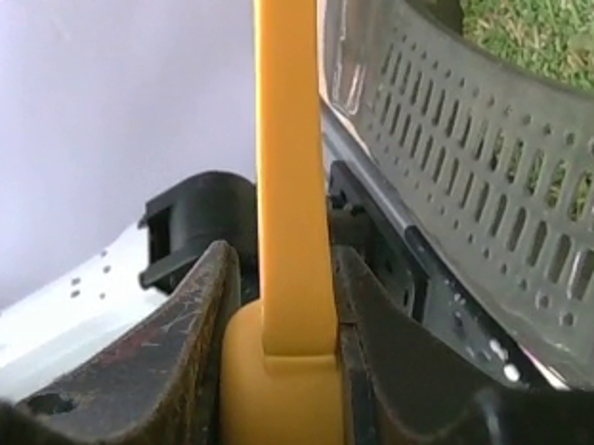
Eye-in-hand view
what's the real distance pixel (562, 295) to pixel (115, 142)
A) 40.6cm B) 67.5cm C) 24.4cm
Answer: B)
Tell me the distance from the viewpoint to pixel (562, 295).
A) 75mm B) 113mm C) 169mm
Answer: C)
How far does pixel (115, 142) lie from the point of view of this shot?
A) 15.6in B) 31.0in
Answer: B)
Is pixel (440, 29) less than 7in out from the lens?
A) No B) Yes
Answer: A)
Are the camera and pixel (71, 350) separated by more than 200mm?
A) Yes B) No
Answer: A)
